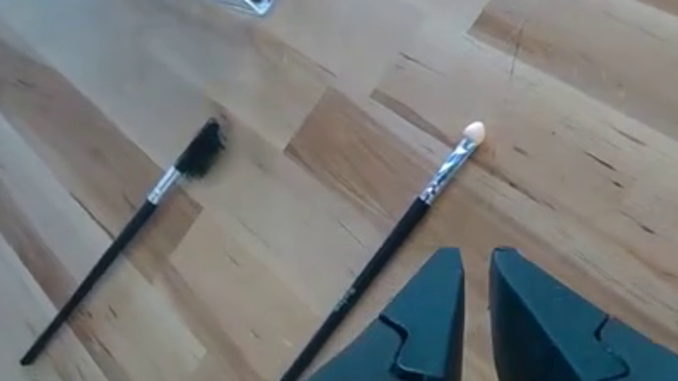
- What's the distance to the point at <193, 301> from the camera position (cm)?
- 26.5 centimeters
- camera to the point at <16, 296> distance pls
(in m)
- 0.322 meters
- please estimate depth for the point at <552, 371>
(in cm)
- 6.6 centimeters
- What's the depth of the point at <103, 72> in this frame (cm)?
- 34.3 centimeters
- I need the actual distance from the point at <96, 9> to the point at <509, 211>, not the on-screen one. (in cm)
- 29.1 centimeters
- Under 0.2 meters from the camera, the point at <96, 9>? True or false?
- false
